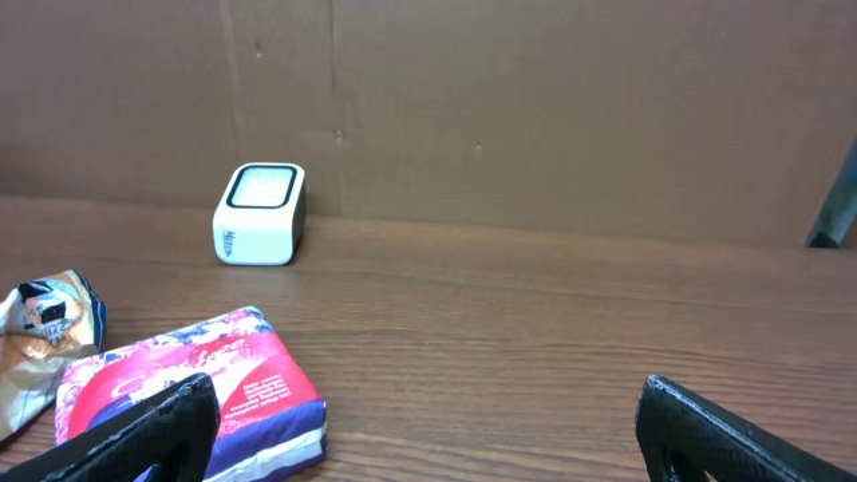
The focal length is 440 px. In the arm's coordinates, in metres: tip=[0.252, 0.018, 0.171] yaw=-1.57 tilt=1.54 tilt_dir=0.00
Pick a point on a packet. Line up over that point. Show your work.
Packet: pixel (51, 308)
Going straight down, the gripper lands: below the picture
Offset right in the picture ≈ -0.265 m
Offset up in the picture ≈ 0.184 m
Picture right, in the arm's axes = (cos(yaw), sin(yaw)) = (cos(-1.57), sin(-1.57)) = (0.001, -1.000)
Picture up, in the arm's axes = (-sin(yaw), cos(yaw)) = (1.000, 0.001)
Move = offset right × picture right + offset up × picture up = -0.265 × (0.001, -1.000) + 0.184 × (1.000, 0.001) = (0.184, 0.265) m
New position = tip + move = (0.252, 0.018) + (0.184, 0.265) = (0.436, 0.283) m
Length of the move = √(0.184² + 0.265²) = 0.323 m
Already lined up (within 0.02 m)? 0.323 ≥ 0.02, so no
